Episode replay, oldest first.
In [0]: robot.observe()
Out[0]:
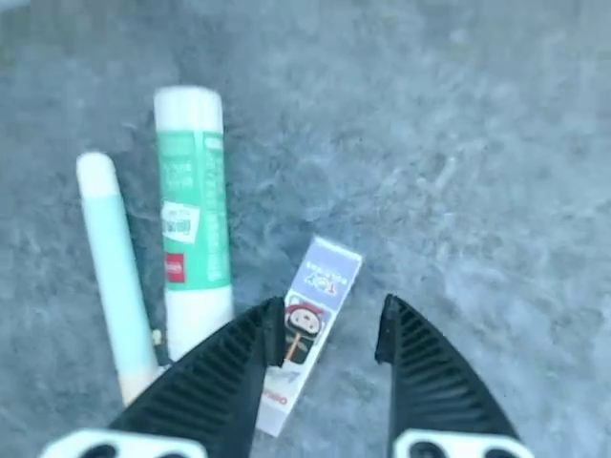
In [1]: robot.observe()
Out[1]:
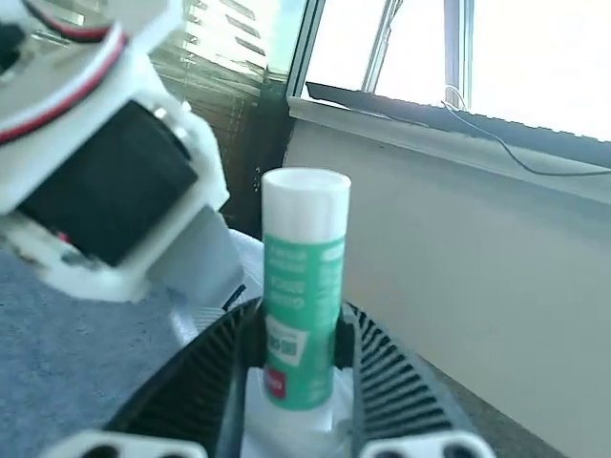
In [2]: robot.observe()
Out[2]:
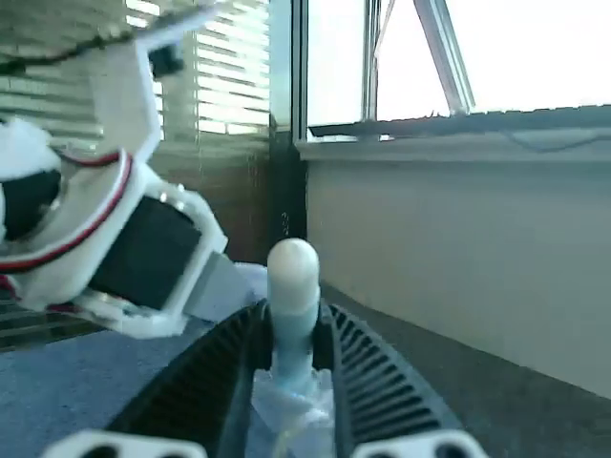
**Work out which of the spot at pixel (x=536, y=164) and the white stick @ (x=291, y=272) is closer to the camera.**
white stick @ (x=291, y=272)

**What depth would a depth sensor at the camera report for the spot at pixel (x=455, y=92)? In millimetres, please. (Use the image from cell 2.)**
884

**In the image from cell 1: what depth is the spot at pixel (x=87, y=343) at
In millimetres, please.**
372

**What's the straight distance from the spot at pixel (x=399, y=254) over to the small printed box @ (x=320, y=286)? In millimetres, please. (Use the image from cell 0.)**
29

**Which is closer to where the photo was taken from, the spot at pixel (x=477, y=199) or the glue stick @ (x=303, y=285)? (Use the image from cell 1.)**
glue stick @ (x=303, y=285)

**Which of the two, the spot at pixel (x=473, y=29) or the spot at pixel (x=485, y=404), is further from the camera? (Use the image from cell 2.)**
spot at pixel (x=473, y=29)

